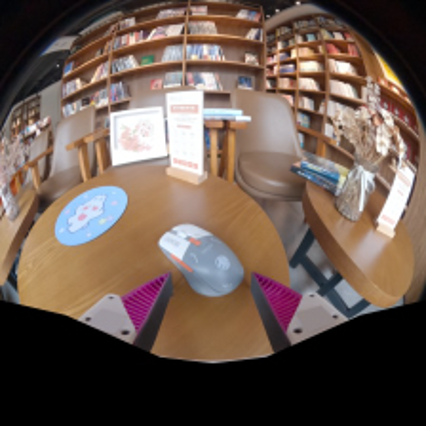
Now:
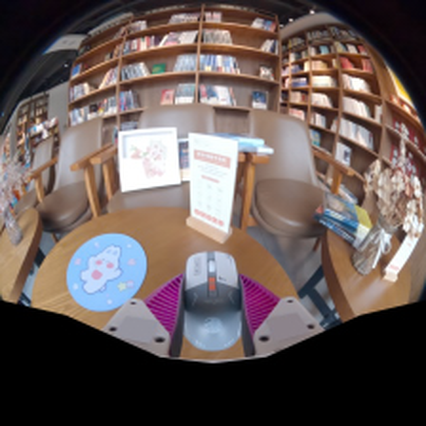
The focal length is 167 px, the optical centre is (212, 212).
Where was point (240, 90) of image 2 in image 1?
[226, 76]
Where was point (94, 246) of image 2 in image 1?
[83, 198]
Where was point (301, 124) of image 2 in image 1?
[283, 101]
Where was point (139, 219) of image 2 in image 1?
[125, 175]
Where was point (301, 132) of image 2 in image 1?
[283, 108]
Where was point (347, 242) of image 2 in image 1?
[328, 192]
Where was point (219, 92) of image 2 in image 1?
[206, 78]
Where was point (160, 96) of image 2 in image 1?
[149, 85]
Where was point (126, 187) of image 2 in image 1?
[116, 161]
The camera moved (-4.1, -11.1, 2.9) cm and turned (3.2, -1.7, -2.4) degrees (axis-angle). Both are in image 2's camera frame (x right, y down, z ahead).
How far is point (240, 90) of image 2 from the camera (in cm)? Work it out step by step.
Same point in image 1: (226, 76)
Lens distortion: too large to triangulate
Depth by eye: about 152.6 cm
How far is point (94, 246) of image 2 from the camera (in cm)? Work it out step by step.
Same point in image 1: (83, 198)
Lens distortion: too large to triangulate
Depth by eye: about 31.1 cm
